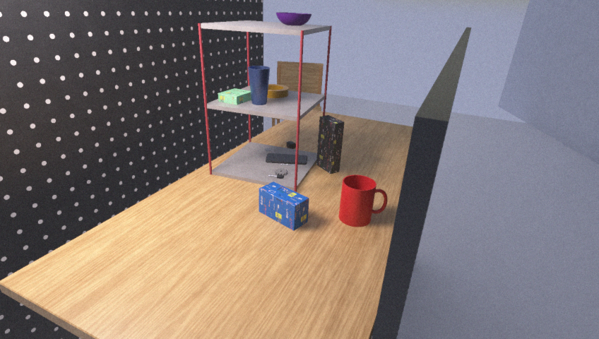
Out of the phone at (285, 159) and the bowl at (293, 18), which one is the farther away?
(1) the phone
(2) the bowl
1
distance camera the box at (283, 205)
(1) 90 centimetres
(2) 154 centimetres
1
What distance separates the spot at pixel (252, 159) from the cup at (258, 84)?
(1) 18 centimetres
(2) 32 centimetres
2
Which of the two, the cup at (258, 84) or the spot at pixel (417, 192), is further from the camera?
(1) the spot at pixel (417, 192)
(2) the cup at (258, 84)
2
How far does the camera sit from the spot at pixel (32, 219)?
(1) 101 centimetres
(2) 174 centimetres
1
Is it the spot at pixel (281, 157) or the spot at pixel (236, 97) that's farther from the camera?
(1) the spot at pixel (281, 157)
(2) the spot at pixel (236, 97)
1
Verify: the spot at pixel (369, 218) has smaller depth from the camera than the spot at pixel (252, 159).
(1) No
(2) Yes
2
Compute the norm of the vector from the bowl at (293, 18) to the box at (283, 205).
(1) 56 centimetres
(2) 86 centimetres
1
